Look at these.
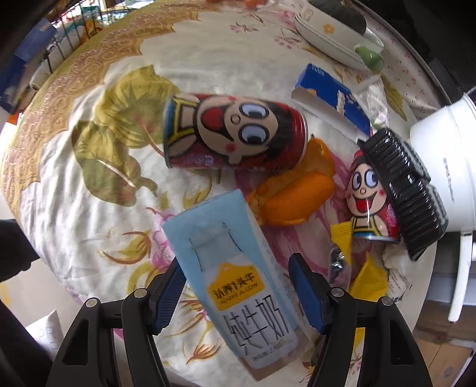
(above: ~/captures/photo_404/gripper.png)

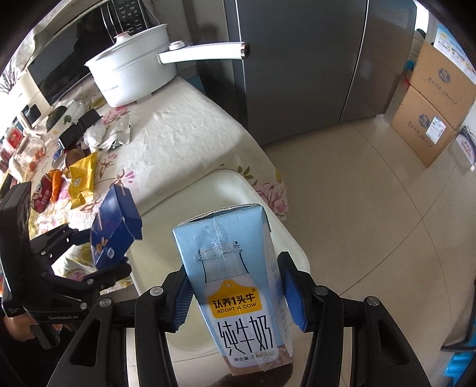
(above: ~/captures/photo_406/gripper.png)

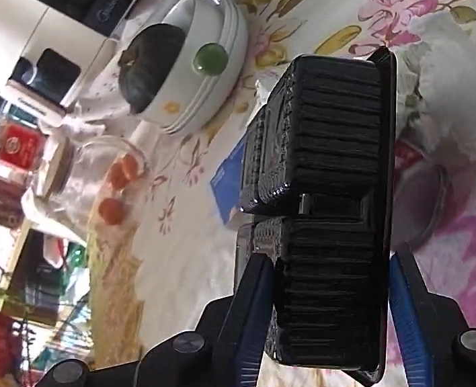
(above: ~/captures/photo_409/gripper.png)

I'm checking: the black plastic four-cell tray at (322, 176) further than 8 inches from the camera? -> no
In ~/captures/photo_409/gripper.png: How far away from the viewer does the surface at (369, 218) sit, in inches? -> 4.7
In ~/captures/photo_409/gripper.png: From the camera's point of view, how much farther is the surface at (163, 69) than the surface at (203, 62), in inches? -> 2.5
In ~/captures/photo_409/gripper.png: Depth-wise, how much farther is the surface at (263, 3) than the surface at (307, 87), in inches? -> 13.0
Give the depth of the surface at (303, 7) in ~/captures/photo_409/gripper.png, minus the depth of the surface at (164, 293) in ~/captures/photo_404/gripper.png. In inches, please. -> 12.1
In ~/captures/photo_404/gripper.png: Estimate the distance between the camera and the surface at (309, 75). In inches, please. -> 5.5
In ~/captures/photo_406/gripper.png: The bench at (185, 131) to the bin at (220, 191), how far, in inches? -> 4.6
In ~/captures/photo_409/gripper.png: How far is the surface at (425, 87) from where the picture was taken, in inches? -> 6.8
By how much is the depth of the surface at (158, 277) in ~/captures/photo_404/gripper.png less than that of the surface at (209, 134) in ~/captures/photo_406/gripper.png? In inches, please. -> 6.9
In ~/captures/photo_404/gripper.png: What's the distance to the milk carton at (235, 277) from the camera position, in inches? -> 3.5
